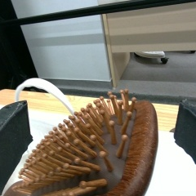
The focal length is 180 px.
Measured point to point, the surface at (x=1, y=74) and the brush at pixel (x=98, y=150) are 159 centimeters apart.
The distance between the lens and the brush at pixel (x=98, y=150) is 8 centimeters.
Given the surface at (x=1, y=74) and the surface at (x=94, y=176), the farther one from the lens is the surface at (x=1, y=74).
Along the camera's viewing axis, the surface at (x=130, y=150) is 9 centimeters out.
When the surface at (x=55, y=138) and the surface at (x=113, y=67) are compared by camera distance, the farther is the surface at (x=113, y=67).
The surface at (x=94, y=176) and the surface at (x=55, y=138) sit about 3 centimeters from each other.
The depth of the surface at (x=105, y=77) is 152 centimeters.
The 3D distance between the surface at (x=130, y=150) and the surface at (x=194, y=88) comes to 147 centimeters.
